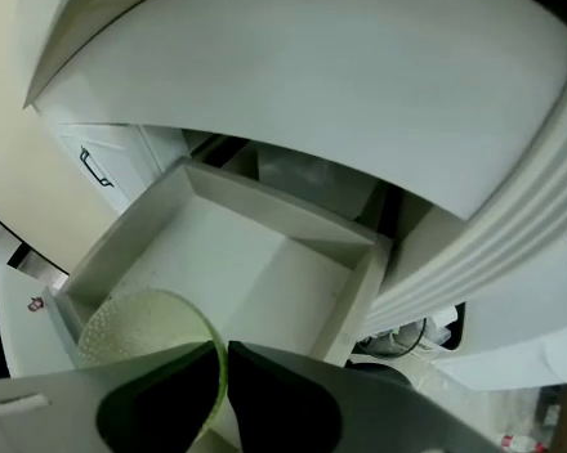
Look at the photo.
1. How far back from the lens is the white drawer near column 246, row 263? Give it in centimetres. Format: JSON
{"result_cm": 20.2}
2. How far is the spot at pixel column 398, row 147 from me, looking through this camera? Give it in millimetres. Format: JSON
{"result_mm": 87}
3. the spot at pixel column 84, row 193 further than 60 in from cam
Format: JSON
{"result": false}
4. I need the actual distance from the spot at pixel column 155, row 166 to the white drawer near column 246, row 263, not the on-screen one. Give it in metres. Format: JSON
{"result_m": 0.175}
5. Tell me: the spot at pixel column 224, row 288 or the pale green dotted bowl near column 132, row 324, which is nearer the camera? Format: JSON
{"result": "pale green dotted bowl near column 132, row 324"}
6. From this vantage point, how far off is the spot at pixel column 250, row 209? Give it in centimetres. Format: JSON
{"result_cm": 21.5}
